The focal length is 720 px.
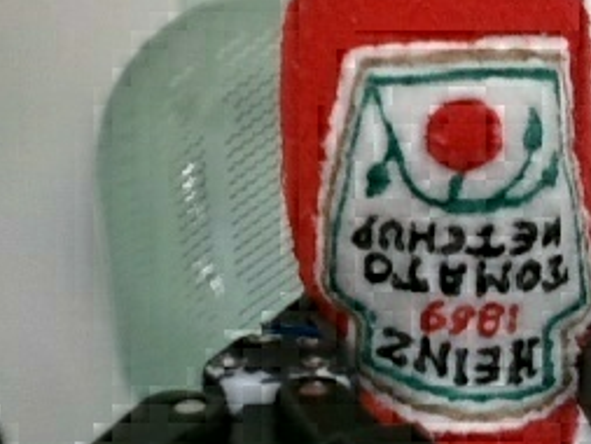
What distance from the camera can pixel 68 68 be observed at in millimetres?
381

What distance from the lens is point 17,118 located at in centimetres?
38.6

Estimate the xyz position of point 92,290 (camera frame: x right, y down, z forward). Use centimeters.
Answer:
(-11.2, 3.8, 40.1)

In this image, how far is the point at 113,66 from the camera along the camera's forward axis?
0.382m

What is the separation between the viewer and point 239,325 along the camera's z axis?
1.305ft

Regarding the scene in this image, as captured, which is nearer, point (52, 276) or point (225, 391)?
point (225, 391)

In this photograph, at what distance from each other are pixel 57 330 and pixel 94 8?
6.92 inches

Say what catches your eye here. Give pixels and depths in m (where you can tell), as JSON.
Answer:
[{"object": "ketchup label", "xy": [456, 209]}, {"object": "strainer", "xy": [192, 209], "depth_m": 0.393}]

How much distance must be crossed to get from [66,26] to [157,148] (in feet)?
0.257

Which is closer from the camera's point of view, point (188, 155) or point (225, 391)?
point (225, 391)

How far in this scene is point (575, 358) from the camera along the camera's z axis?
135 mm

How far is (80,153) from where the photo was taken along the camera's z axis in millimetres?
391

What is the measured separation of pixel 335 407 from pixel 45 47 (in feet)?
1.072

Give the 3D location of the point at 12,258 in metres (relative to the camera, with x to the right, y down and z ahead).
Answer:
(-0.155, 0.020, 0.398)

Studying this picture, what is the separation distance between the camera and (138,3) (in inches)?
14.74

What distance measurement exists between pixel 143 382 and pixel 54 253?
0.282 feet

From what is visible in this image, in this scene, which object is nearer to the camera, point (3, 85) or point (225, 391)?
point (225, 391)

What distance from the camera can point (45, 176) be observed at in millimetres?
393
